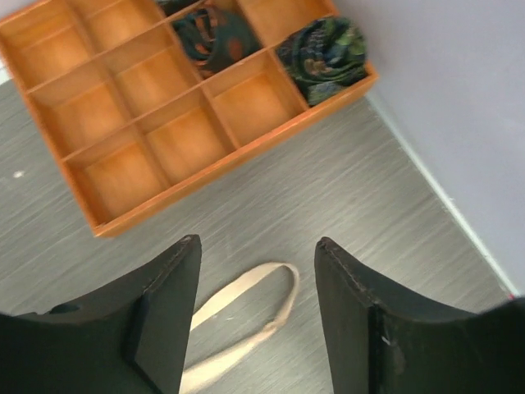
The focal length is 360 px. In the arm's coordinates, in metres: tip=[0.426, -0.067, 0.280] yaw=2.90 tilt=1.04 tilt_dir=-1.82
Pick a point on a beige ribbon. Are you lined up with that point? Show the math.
Beige ribbon: pixel (204, 373)
Where the gripper would land if lowered straight down: (255, 254)
Offset right in the image ~ -0.056 m
Offset up in the image ~ -0.129 m
Image right, in the arm's axes = (cos(yaw), sin(yaw)) = (cos(2.90), sin(2.90)) = (-0.971, 0.239)
Image up, in the arm's axes = (-sin(yaw), cos(yaw)) = (-0.239, -0.971)
Move = offset right * image right + offset up * image up = -0.056 * (-0.971, 0.239) + (-0.129) * (-0.239, -0.971) = (0.085, 0.112) m
Goal = tip + move = (0.426, -0.067) + (0.085, 0.112) = (0.511, 0.045) m
Length of the move = sqrt(0.085**2 + 0.112**2) = 0.141 m
Lined up (within 0.02 m)? 0.141 >= 0.02, so no
